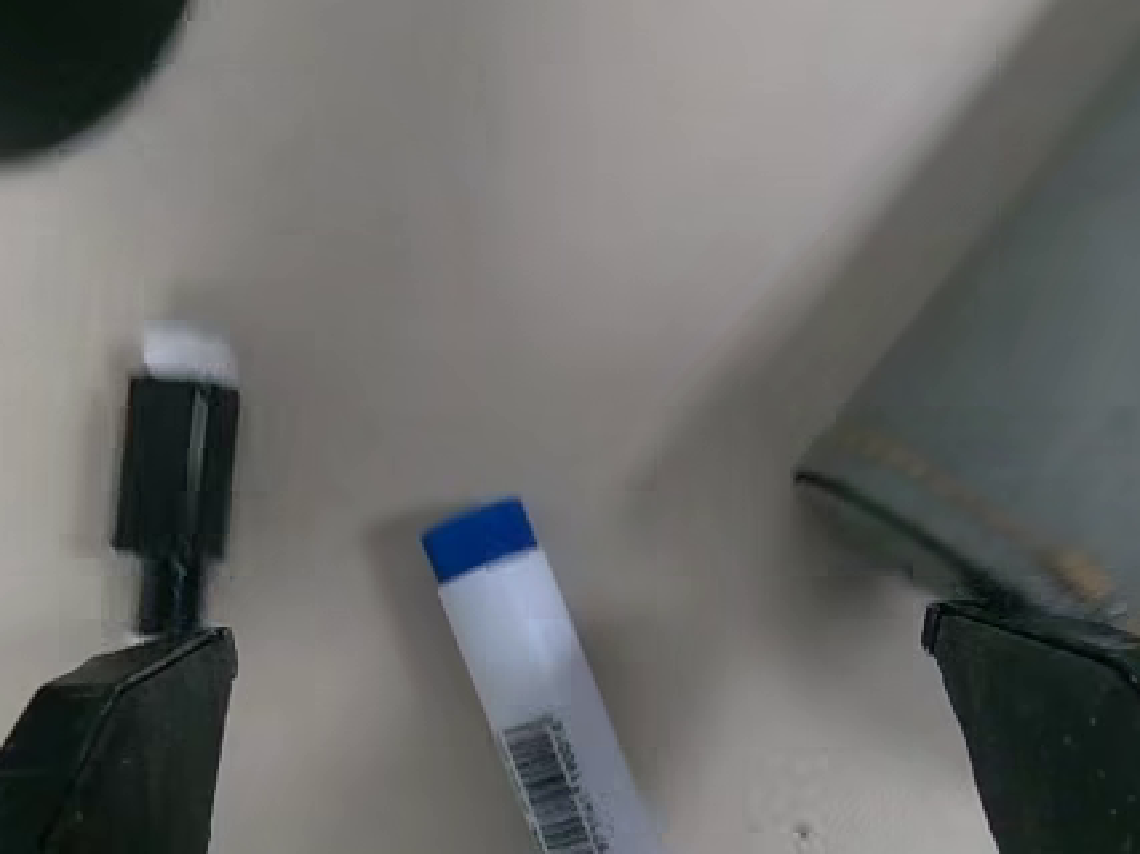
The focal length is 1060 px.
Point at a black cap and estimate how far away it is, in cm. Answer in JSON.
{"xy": [172, 465], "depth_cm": 14.6}
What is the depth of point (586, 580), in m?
0.141
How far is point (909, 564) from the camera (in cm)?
12.4
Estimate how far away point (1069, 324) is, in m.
0.118
